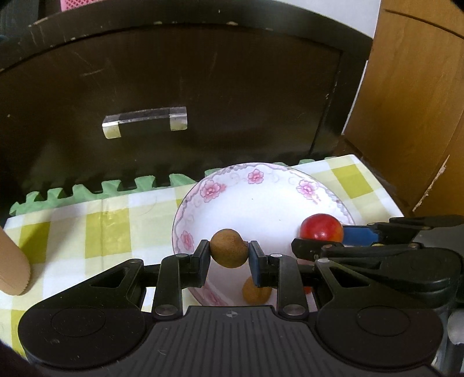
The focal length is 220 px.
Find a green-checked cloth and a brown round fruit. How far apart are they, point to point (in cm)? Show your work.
Green-checked cloth: pixel (68, 244), depth ≈ 18.7 cm
Brown round fruit: pixel (228, 248), depth ≈ 14.1 cm
Gap across the image ≈ 17.9 cm
Depth gap = 18.7 - 14.1 = 4.6 cm
Straight-line distance = √(gap across the image² + depth gap²) = √(17.9² + 4.6²) = 18.5 cm
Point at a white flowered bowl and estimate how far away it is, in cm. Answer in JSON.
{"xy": [263, 200], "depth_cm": 24.6}
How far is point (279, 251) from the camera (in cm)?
21.1
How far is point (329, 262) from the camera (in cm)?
9.1
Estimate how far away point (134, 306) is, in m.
0.06
